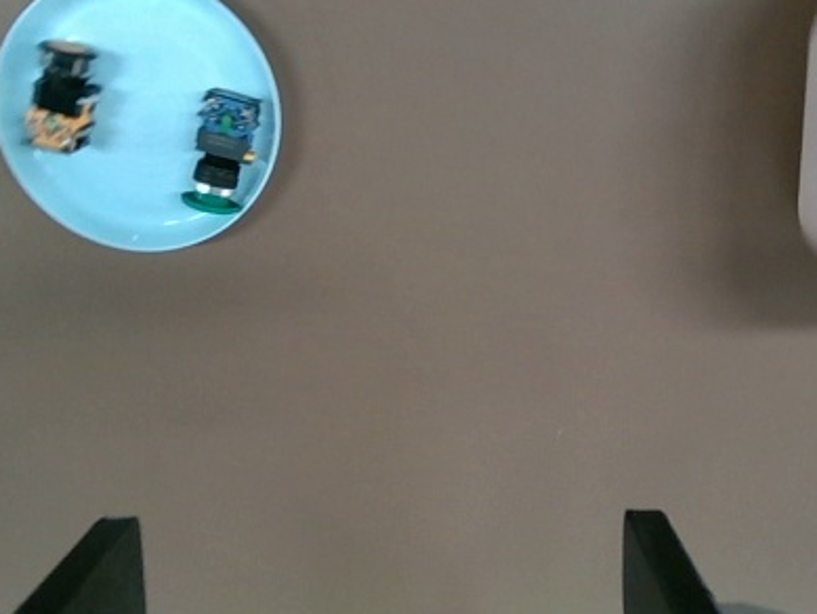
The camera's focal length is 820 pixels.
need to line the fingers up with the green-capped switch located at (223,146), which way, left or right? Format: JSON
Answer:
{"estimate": "left"}
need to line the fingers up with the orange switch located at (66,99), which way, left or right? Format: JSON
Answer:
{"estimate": "left"}
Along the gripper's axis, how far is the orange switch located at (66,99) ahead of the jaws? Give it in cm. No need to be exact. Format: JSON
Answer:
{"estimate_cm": 36}
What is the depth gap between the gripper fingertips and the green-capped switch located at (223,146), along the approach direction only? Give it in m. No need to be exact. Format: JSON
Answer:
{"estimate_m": 0.37}
